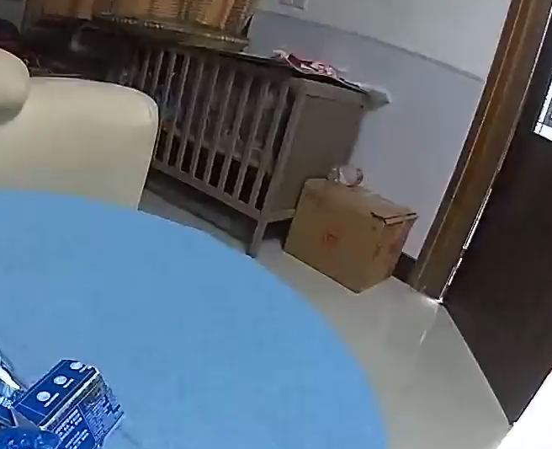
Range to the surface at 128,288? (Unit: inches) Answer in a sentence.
The surface at 128,288 is at a depth of 25.6in.
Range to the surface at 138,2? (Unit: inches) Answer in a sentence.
The surface at 138,2 is at a depth of 128.9in.
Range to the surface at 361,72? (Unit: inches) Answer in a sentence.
The surface at 361,72 is at a depth of 104.5in.
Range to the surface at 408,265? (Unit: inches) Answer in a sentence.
The surface at 408,265 is at a depth of 104.9in.
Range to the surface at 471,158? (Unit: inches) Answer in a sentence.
The surface at 471,158 is at a depth of 94.7in.
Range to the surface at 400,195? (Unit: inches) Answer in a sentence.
The surface at 400,195 is at a depth of 103.8in.
